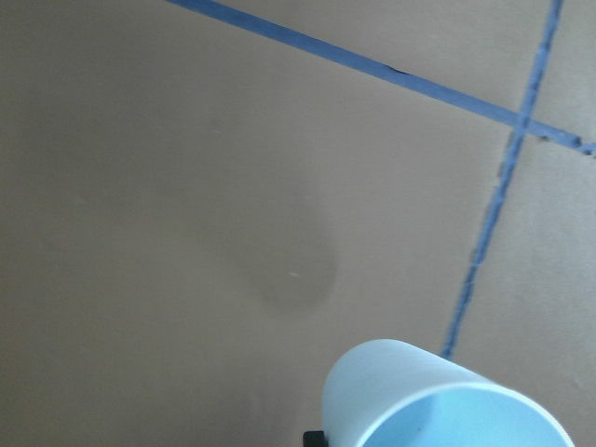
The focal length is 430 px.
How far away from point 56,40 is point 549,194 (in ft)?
1.11

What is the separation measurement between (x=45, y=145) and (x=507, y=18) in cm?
31.2

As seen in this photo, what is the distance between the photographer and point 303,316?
286 millimetres

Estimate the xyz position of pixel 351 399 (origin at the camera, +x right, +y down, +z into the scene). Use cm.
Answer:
(2.2, 7.2, 17.8)

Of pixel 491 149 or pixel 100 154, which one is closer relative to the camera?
pixel 100 154

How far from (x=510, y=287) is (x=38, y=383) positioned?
31.7cm

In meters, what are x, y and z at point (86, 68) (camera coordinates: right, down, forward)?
(-0.128, -0.095, 0.261)

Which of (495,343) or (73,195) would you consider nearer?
(73,195)

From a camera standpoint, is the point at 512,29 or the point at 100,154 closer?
the point at 100,154

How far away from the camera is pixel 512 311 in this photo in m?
0.31

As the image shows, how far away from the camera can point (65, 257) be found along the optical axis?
26.5 centimetres

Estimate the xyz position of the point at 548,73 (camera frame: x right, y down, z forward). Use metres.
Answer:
(0.174, -0.107, 0.302)

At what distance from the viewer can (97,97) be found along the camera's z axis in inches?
10.34

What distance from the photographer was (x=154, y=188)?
0.886ft

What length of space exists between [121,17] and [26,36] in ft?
0.18

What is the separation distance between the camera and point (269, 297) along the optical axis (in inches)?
11.13

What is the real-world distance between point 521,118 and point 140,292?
28.1 centimetres

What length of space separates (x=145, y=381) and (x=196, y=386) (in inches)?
1.24

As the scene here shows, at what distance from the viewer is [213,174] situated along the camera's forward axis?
27.4 cm

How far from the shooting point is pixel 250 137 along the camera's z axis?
276 millimetres

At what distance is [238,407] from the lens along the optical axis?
282 mm
